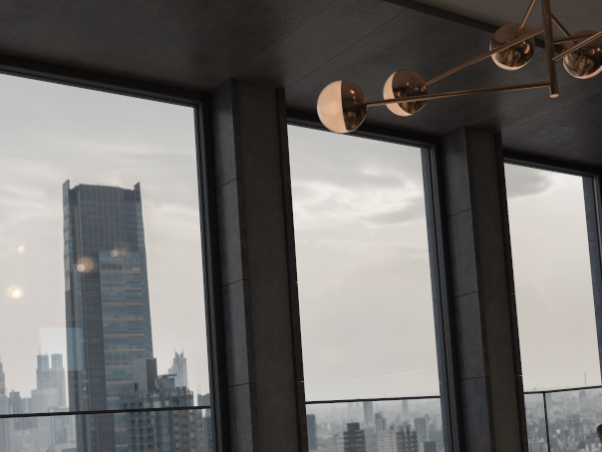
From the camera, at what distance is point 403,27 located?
16.0 ft

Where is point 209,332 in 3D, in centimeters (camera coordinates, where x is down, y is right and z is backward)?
(64, -55, -525)

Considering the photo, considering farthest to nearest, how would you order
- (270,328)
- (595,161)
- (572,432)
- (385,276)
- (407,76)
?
(595,161)
(572,432)
(385,276)
(270,328)
(407,76)

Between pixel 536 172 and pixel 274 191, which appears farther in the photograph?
pixel 536 172

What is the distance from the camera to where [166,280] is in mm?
5170

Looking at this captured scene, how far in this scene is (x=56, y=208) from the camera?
491 centimetres

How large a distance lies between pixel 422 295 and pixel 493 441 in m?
1.15

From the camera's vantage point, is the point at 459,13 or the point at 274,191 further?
the point at 274,191

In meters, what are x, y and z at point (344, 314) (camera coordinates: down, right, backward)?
(0.59, 0.29, -5.84)

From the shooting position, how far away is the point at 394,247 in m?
6.21

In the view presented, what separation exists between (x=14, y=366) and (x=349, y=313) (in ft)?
7.32

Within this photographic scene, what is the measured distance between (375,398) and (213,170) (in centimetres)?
184

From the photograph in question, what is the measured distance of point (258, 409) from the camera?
4997mm

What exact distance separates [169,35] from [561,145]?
353 cm

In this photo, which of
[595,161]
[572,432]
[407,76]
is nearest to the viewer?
[407,76]

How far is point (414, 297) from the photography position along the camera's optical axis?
20.4ft

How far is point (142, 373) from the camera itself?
16.2ft

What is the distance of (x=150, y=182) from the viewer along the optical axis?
5.27m

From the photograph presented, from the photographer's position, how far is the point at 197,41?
4.90 meters

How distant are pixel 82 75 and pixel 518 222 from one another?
3.58m

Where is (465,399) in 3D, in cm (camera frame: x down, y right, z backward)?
(123, 118, -616)

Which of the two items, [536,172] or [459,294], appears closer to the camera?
[459,294]

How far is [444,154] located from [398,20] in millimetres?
1955
